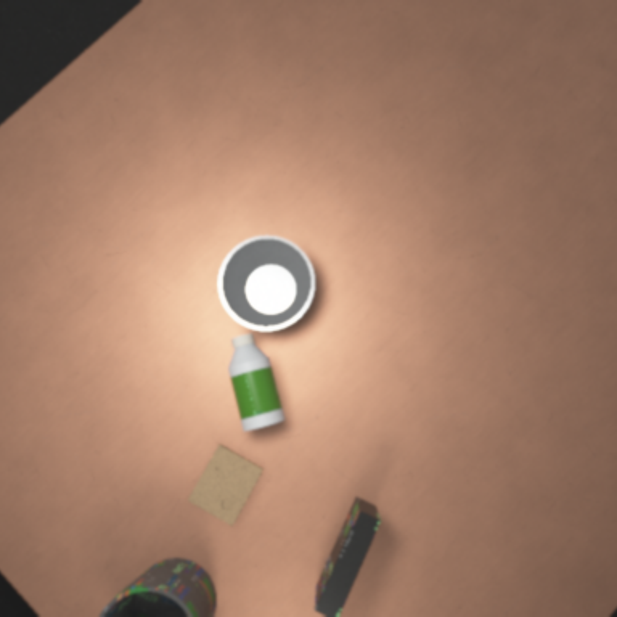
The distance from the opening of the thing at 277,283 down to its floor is 56 mm.
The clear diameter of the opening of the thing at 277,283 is 117 mm.
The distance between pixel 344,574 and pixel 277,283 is 381 mm.
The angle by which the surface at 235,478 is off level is 0°.
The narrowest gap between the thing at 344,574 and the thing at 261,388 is 138 mm.
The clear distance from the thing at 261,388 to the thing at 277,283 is 11 mm.
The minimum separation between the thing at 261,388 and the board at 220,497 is 36 mm.
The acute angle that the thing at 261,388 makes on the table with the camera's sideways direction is 75°.
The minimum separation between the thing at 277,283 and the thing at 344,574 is 240 mm.
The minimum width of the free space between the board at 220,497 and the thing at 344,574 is 127 mm.
